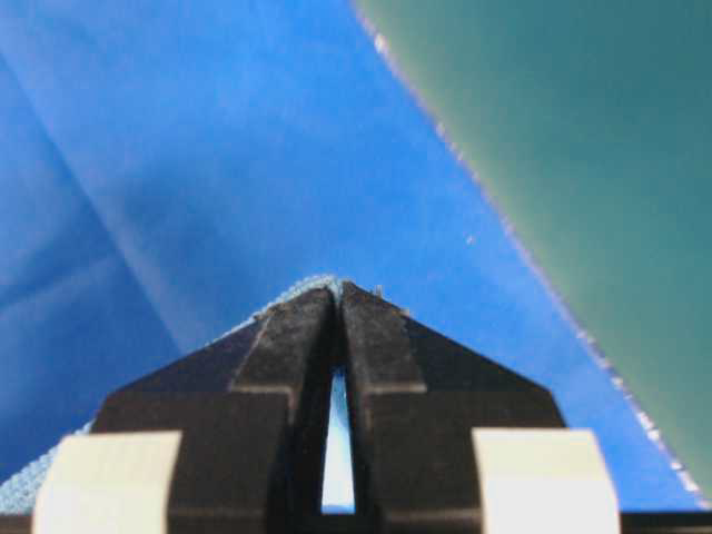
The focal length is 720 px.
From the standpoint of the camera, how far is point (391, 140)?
0.356 m

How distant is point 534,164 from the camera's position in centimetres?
37.2

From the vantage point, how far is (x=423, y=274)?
13.40 inches

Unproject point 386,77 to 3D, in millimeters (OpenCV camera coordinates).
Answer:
(18, -101, 366)

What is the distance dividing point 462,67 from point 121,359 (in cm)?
22.5

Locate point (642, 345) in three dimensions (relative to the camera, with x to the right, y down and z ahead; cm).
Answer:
(14.3, 3.4, 35.6)

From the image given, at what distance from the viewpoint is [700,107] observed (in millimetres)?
384

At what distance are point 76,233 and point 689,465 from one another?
302 millimetres

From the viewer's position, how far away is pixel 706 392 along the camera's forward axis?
35.6cm

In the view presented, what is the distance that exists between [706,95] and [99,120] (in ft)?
1.017

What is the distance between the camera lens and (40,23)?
33.6cm

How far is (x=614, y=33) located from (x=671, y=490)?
0.240 m

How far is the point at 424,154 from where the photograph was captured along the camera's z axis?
359mm

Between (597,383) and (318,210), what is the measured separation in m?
0.156

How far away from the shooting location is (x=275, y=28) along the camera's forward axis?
35.9cm

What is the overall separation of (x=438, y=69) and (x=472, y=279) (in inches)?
4.47

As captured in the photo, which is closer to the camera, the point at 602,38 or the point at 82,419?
the point at 82,419

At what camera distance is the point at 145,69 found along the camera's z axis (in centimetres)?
34.0

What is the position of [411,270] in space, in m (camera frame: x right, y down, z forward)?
(0.028, -0.003, 0.340)
